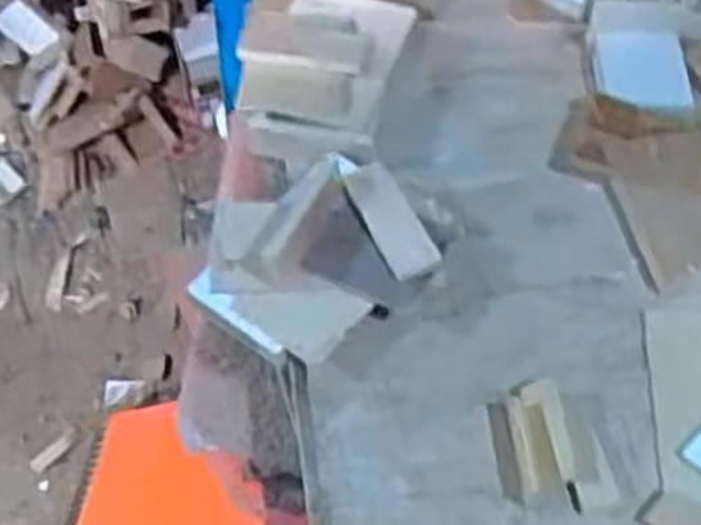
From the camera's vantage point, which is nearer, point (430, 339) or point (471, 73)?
point (430, 339)

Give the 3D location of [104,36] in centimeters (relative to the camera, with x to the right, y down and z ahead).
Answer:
(-35.9, -32.8, 159.3)

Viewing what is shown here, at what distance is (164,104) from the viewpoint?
1635 mm

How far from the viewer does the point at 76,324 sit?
1.496 metres

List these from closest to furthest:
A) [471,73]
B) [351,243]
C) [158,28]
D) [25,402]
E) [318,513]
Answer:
[318,513] → [351,243] → [471,73] → [25,402] → [158,28]

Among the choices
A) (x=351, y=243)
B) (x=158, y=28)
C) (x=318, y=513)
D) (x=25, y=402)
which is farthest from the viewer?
(x=158, y=28)

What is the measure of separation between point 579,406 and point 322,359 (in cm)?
16.0

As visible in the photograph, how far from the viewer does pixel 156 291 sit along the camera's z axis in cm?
149.2

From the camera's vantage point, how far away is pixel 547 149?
2.396 feet

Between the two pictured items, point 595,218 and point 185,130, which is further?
point 185,130

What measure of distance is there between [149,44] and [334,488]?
115.4 cm

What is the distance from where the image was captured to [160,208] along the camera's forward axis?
62.74 inches

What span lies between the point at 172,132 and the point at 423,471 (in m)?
1.129

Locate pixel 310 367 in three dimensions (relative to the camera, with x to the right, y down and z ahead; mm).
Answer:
(-24, 65, 634)

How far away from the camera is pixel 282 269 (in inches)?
25.32

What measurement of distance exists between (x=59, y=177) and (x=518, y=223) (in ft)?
3.582

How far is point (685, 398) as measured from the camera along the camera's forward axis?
612mm

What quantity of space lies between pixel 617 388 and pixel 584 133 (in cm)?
18.8

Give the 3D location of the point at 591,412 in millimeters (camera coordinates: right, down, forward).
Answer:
(146, 91, 611)

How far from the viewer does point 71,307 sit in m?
1.508

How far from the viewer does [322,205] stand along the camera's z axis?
2.196ft

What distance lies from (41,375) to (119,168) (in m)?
0.350

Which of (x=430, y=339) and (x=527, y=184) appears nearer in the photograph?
(x=430, y=339)
